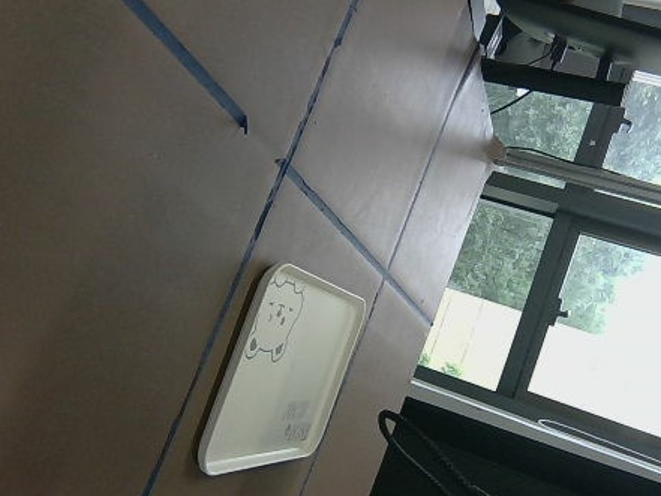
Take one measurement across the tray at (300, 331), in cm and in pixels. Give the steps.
Actual size ≈ 22.4 cm
Opposite edges: (251, 467), (318, 279)
Size in the image = √((318 − 251)² + (467 − 279)²) = 200 px
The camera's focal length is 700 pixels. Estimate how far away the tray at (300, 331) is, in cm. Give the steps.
Depth = focal length × actual size / size in the image = 700 × 22.4 / 200 = 78.4 cm
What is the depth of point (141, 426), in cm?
56.5
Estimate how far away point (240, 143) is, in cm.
57.6
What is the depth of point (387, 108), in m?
0.85
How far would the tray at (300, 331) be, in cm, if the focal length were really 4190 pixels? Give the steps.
Depth = focal length × actual size / size in the image = 4190 × 22.4 / 200 = 469.3 cm
